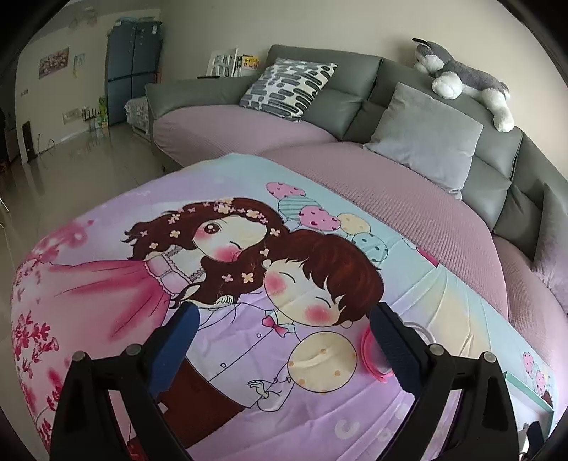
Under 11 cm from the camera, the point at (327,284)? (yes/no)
No
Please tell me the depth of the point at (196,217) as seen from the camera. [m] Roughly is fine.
I'd estimate 0.28 m.
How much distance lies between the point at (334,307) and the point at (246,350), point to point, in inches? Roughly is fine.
It's about 4 in.
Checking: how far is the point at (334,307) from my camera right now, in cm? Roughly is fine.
That's 22 cm.
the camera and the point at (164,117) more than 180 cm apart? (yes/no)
No
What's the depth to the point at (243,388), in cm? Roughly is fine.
Around 15 cm.
